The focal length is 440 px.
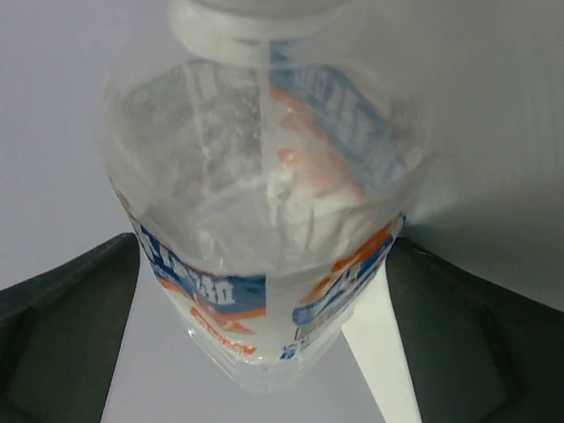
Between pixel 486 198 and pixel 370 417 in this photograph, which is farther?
pixel 370 417

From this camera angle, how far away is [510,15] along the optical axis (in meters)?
0.073

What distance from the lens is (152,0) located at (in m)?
0.181

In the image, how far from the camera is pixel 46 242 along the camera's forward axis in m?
0.184

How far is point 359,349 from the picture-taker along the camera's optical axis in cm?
25.1

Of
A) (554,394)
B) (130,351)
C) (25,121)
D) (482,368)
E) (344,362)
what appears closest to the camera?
(554,394)

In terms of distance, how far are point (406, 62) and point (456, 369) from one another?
0.068 meters

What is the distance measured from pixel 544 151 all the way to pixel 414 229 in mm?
53

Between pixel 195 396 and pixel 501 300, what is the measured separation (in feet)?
0.654

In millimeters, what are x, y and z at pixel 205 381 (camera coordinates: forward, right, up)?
(247, -42, -93)

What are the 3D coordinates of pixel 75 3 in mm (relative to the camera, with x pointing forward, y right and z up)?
(168, -82, 83)

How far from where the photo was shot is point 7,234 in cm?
17.6

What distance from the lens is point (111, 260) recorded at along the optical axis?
120mm

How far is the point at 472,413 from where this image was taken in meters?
0.088

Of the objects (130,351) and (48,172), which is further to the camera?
(130,351)

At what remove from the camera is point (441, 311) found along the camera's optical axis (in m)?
0.104

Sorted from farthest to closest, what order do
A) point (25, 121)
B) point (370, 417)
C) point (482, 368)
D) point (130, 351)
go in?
1. point (370, 417)
2. point (130, 351)
3. point (25, 121)
4. point (482, 368)

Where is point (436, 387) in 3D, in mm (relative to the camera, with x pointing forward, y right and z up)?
(107, 37, -42)

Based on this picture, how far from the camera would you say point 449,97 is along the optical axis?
0.308ft

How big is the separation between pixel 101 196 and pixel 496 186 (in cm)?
15.8

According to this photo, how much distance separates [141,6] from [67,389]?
0.152 m

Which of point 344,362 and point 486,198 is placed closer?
point 486,198

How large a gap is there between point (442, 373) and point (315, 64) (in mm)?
82
